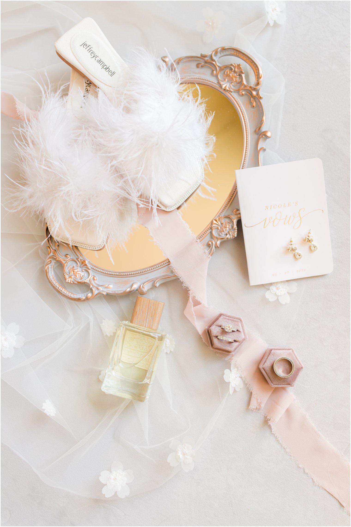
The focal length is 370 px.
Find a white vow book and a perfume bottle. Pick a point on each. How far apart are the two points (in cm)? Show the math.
White vow book: pixel (285, 221), depth ≈ 45.2 cm
Perfume bottle: pixel (136, 352), depth ≈ 44.3 cm
Gap in the image plane ≈ 24.1 cm
Depth gap = 45.2 - 44.3 = 0.9 cm
Distance = sqrt(gap in the image plane^2 + depth gap^2) = sqrt(24.1^2 + 0.9^2) = 24.1 cm
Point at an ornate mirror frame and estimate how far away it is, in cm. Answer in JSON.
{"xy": [225, 215], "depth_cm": 44.6}
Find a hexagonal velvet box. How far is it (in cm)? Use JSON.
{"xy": [280, 367], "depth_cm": 44.4}
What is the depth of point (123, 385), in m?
0.443
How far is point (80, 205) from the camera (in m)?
0.396
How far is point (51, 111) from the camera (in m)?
0.402
